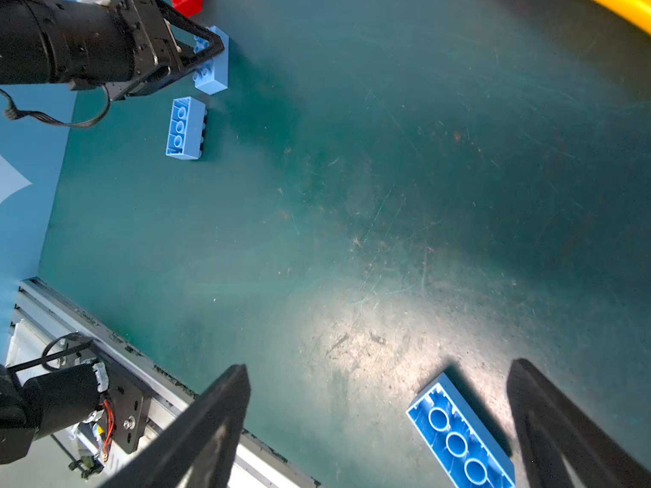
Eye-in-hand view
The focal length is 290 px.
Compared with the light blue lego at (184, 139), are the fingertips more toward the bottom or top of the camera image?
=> The fingertips are closer to the bottom edge than the light blue lego at (184, 139).
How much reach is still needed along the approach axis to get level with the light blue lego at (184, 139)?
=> Around 26.9 cm to go.
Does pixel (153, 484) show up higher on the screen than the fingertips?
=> No.
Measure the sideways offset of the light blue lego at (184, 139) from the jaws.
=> About 20.1 cm to the left.
